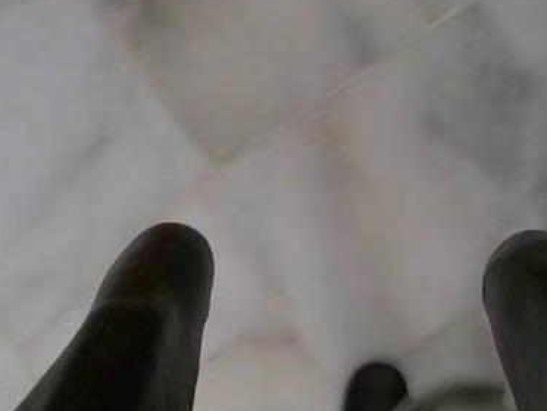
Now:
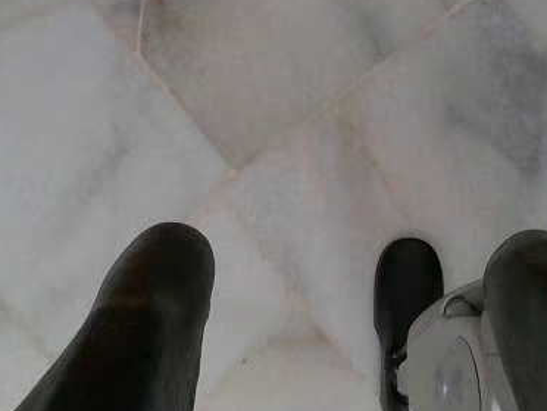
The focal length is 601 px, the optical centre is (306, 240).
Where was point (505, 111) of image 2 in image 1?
[483, 124]
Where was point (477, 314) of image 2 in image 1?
moved
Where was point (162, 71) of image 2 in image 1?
[147, 65]
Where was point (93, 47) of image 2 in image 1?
[79, 37]
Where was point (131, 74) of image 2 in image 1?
[116, 66]
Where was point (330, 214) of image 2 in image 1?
[306, 216]
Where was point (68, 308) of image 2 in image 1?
[38, 297]
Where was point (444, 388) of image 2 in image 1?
moved
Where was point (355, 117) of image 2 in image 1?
[336, 121]
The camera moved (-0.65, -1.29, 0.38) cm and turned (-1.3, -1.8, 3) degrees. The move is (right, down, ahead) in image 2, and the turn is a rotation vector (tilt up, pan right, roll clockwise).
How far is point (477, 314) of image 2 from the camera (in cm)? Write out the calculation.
Same point in image 1: it moved, so can't triangulate
Depth by eye ≈ 27.4 cm
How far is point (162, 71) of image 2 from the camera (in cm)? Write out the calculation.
Same point in image 1: (147, 65)
Lens distortion: small
Without the rotation = (147, 65) rotated by (1.3, 1.8, -3) degrees = (157, 60)
Disparity in y = 60 − 71 = -11 px
Pixels from centre = 60 − 240 = -180 px
Depth = (focal length × move down − pixels from centre × move ahead) ÷ disparity = (601 × (-1.29) − (-180) × 0.38) ÷ (-11) = (-775.29 − (-68.4)) ÷ (-11) = -706.89 ÷ (-11) = 64.3 cm
